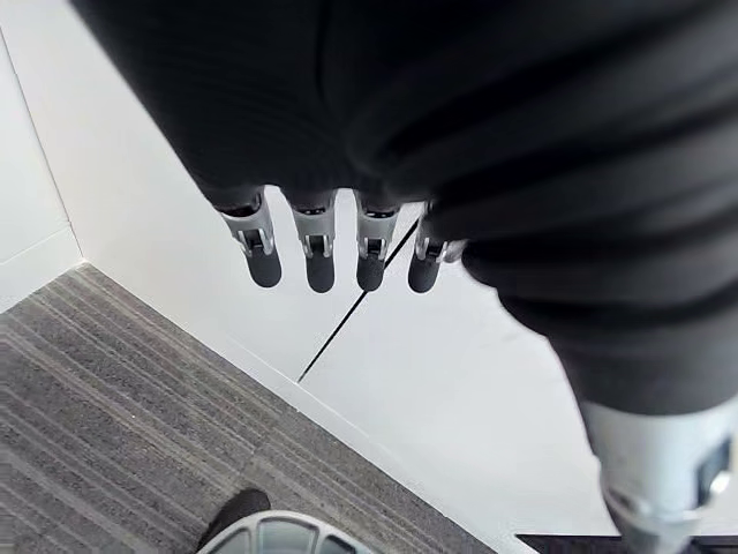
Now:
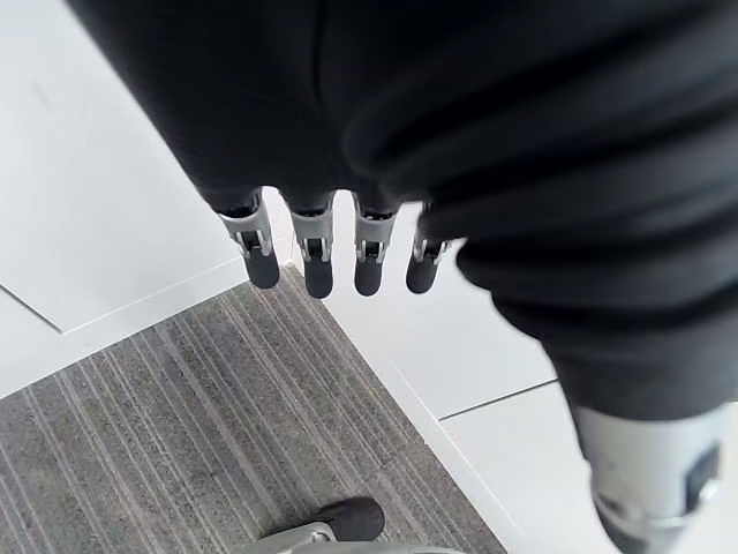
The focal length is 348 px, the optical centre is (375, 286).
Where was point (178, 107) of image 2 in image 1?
on the gripper
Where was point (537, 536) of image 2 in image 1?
[410, 452]
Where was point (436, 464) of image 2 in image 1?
[313, 427]
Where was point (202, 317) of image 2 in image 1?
out of view
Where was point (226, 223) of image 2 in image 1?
on the gripper
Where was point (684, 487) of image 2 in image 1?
moved
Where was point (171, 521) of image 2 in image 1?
out of view
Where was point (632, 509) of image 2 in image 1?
moved
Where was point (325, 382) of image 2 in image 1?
[167, 386]
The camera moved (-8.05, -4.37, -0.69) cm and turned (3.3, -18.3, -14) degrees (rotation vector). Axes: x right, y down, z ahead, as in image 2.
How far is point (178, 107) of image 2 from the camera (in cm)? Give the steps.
In image 1: it moves with the camera, so can't triangulate
Depth ≈ 6.4 cm
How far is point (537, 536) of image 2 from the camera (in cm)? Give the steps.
In image 1: (410, 452)
Lens distortion: small
Corrected for the turn = (410, 452) rotated by (-3.3, 18.3, 14) degrees = (482, 508)
Shift in x = 482 − 537 = -55 px
Pixels from centre = 482 − 375 = 107 px
Depth = (focal length × move right − pixels from centre × move ahead) ÷ shift = (348 × (-8.05) − 107 × (-0.69)) ÷ (-55) = (-2801.4 − (-73.83)) ÷ (-55) = -2727.57 ÷ (-55) = 49.6 cm
